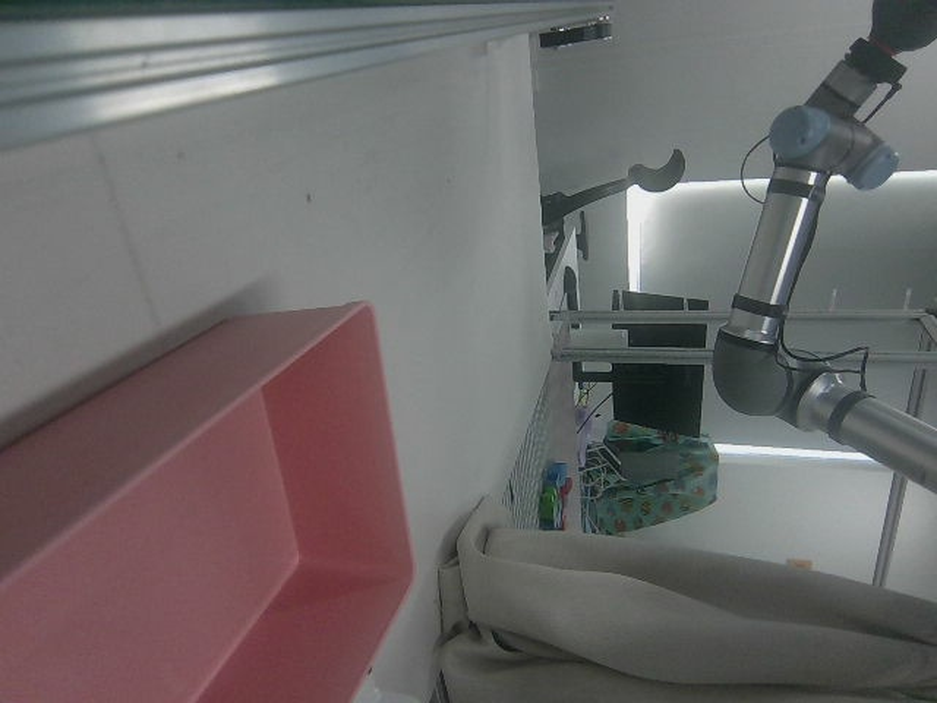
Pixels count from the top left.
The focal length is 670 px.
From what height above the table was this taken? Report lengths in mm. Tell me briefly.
It's 302 mm up.
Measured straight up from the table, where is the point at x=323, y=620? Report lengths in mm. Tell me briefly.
It's 53 mm up.
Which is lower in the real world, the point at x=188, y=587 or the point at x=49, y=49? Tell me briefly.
It's the point at x=188, y=587.
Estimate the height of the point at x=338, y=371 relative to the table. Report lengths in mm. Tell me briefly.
It's 69 mm up.
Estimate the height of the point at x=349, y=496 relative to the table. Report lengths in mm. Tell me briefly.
Its height is 59 mm.
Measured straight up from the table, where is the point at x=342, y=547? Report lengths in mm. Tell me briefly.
It's 43 mm up.
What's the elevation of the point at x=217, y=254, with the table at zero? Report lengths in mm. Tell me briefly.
Its height is 0 mm.
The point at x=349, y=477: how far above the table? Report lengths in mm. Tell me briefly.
Its height is 62 mm.
